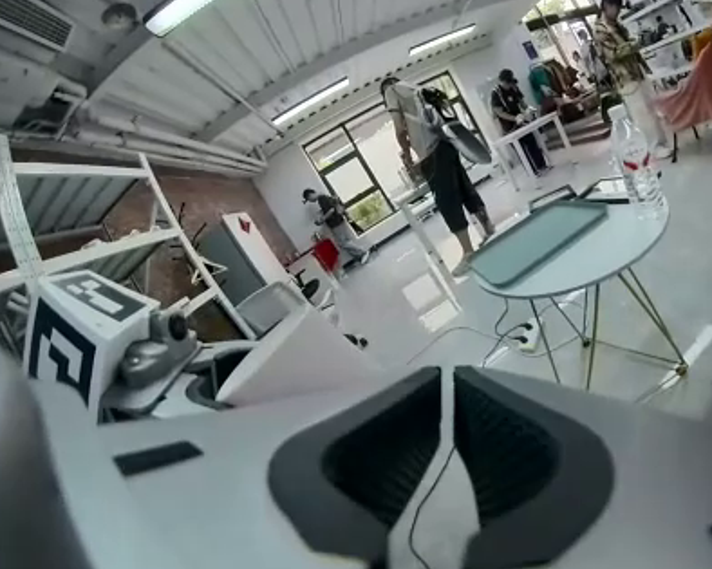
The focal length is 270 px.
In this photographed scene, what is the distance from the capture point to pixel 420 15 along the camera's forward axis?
2521 mm

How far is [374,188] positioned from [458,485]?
4122 mm

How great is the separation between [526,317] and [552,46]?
538.1 cm

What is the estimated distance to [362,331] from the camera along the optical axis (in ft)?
8.42

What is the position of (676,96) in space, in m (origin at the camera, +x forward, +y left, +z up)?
(0.725, -2.130, 1.253)

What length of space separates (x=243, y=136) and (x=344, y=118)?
161.5cm

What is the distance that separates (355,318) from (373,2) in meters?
3.46

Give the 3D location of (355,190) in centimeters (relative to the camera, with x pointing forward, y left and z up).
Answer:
(436.4, 6.0, 151.8)

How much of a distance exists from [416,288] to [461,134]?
1496mm

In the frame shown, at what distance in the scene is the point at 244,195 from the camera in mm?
4479

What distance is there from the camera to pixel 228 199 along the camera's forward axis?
3.93 m

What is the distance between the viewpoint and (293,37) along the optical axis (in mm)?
2272

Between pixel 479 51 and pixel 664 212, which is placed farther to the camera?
pixel 479 51

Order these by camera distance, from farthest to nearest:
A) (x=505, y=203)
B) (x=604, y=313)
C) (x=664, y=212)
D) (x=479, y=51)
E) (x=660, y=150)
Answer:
(x=479, y=51) → (x=505, y=203) → (x=660, y=150) → (x=604, y=313) → (x=664, y=212)

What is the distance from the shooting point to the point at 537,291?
40.7 centimetres

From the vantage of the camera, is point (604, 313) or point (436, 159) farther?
point (436, 159)

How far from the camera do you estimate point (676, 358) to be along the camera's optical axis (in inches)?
20.19

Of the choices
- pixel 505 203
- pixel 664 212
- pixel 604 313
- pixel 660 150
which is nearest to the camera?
pixel 664 212

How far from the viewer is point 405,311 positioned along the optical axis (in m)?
2.34

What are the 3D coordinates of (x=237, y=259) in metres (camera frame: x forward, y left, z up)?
(2.444, 1.038, 0.196)

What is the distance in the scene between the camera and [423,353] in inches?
67.32

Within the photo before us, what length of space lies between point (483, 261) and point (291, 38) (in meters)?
3.19

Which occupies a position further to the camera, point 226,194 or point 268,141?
point 268,141
